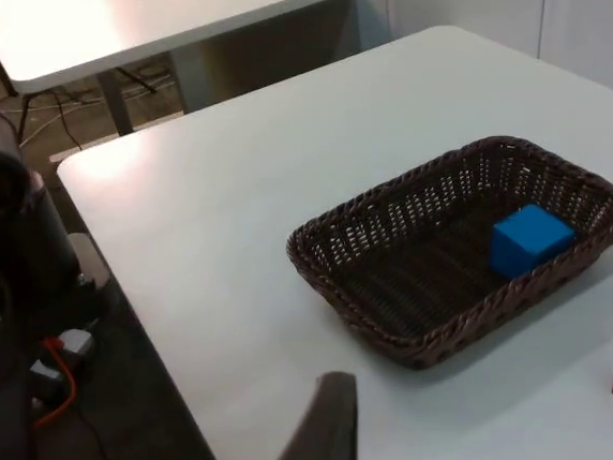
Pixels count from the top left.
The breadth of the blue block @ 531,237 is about 72 mm.
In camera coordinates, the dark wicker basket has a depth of 655 mm.
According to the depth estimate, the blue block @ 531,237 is 575 mm from the camera.
